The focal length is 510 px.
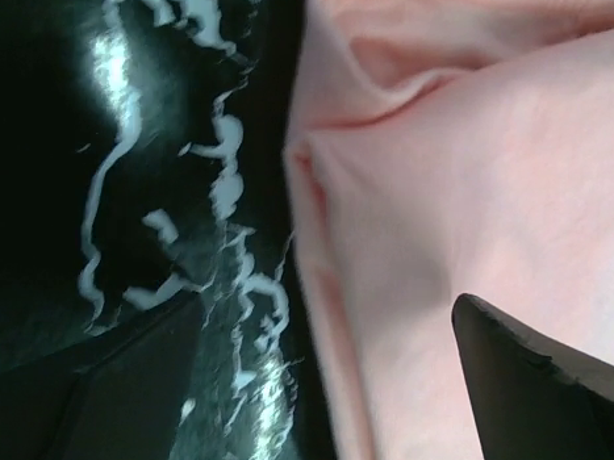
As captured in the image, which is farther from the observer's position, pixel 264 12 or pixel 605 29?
pixel 605 29

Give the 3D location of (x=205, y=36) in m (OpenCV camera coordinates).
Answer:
(-0.024, -0.045, 0.122)

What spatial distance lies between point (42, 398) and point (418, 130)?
0.100 meters

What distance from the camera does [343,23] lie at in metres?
0.131

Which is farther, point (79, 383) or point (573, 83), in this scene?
point (573, 83)

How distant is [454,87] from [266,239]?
0.226ft

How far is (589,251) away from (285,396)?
0.414 feet

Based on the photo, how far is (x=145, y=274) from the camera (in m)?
0.141

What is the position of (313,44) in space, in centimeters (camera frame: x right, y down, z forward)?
(0.2, -4.7, 13.1)

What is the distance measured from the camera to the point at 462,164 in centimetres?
13.8

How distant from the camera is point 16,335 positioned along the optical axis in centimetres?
13.0

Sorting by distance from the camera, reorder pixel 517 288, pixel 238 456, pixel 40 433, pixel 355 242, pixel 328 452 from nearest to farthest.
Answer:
pixel 40 433 < pixel 355 242 < pixel 517 288 < pixel 238 456 < pixel 328 452

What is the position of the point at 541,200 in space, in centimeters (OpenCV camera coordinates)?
(7.5, -1.0, 16.2)

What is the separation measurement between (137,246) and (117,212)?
0.037ft

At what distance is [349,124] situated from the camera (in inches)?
5.15

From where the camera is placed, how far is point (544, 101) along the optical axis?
0.478 feet

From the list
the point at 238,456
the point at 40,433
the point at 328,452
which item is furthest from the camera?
the point at 328,452

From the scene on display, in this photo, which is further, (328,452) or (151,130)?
(328,452)

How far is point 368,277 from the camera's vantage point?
141mm

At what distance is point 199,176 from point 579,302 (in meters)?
0.154

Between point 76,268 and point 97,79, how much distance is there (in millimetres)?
47

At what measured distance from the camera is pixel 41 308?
0.130 meters

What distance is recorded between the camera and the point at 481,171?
143mm
